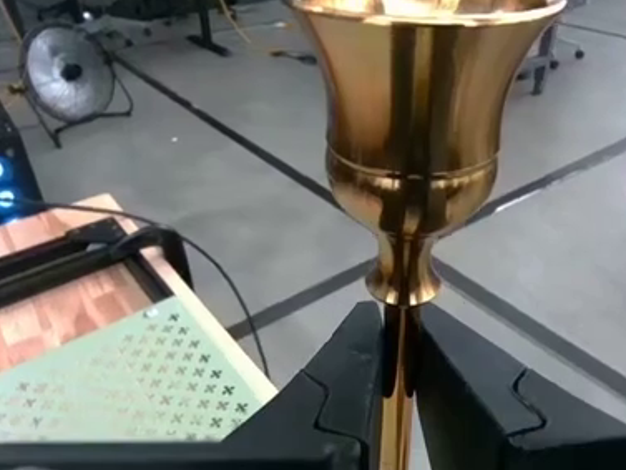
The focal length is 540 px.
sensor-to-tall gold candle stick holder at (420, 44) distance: 0.07 m
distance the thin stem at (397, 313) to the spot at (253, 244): 2.08 m
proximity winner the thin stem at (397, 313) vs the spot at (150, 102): the thin stem at (397, 313)
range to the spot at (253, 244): 2.17 m
